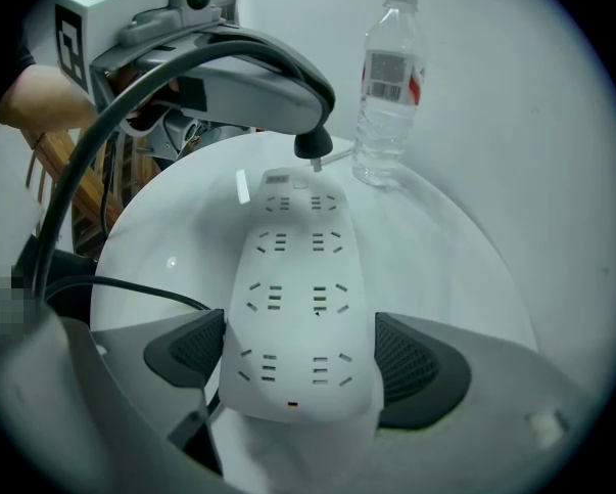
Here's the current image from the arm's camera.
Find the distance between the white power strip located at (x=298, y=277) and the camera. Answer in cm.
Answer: 10.5
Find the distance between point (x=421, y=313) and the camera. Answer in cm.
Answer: 11.5
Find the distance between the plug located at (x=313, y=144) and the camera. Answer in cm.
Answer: 8.8
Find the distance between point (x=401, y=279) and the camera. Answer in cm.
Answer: 13.1
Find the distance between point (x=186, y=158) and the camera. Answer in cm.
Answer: 26.7
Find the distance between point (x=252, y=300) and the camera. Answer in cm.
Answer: 9.7
